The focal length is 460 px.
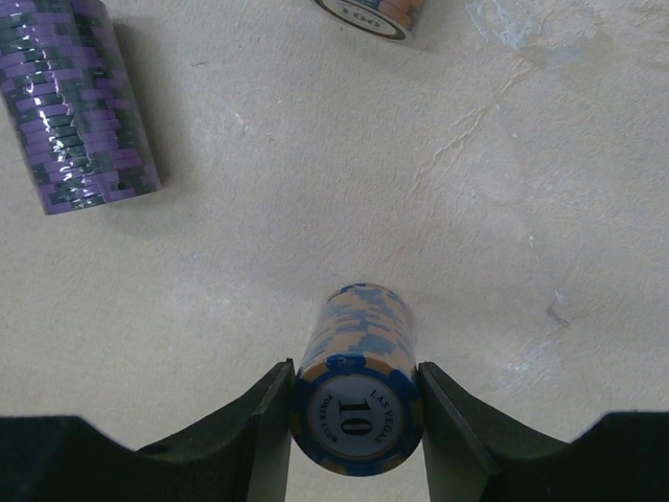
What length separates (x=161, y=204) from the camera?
0.633 ft

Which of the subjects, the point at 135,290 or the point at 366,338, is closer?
the point at 366,338

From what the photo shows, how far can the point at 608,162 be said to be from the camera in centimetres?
16.7

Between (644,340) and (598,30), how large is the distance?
125 millimetres

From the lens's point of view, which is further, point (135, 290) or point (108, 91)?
point (135, 290)

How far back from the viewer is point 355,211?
0.603ft

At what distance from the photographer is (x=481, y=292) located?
0.185 meters

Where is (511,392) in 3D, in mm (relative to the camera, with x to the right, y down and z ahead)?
(78, 62, 194)

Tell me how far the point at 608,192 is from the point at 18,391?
27.8 centimetres

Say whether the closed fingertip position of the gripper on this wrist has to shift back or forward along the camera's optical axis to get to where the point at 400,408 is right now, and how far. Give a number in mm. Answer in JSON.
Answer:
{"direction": "back", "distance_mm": 51}

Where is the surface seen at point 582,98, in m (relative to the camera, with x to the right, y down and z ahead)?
(0.093, -0.057, 0.163)

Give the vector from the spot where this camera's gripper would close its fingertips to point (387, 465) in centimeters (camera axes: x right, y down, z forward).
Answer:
(0.7, 2.3, -2.0)

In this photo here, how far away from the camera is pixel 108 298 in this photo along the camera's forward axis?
0.676 feet

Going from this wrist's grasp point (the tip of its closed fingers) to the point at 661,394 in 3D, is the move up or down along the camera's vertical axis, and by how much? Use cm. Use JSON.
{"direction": "down", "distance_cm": 2.5}

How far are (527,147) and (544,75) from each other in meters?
0.027

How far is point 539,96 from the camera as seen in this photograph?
165 mm

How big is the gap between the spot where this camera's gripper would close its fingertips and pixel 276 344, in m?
0.065

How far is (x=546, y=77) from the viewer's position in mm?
163

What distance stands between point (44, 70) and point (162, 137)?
0.046 meters

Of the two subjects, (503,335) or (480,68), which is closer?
(480,68)

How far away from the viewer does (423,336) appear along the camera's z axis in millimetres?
192

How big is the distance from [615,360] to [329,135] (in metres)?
0.153

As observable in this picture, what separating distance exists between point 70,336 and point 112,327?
0.83 inches

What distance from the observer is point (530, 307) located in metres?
0.184

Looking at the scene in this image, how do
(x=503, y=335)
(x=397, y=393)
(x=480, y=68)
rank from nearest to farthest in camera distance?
(x=397, y=393) → (x=480, y=68) → (x=503, y=335)

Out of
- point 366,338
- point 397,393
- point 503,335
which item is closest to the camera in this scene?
point 397,393

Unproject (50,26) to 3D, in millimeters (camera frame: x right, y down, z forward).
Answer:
(-87, -69, 146)
